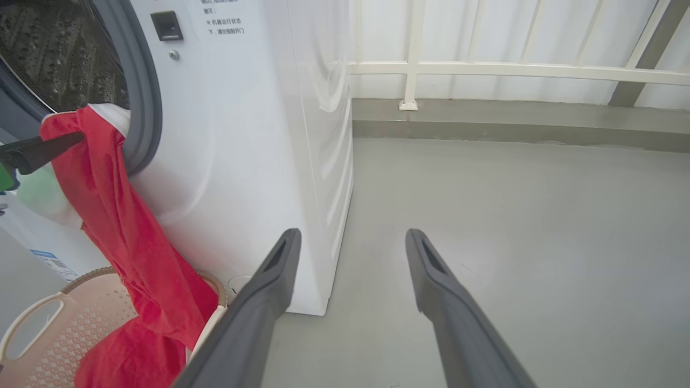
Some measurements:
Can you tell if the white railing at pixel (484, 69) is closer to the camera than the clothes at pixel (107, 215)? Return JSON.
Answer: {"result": false}
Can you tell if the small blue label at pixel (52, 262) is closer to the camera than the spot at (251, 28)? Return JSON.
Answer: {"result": false}
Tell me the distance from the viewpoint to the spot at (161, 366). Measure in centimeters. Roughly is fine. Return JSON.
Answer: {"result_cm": 37}
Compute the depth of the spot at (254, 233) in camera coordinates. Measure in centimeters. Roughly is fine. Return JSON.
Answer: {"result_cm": 33}
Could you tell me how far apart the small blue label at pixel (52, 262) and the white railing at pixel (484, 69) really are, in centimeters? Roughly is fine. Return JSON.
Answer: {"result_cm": 124}
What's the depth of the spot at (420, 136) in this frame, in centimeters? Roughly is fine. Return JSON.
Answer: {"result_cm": 94}
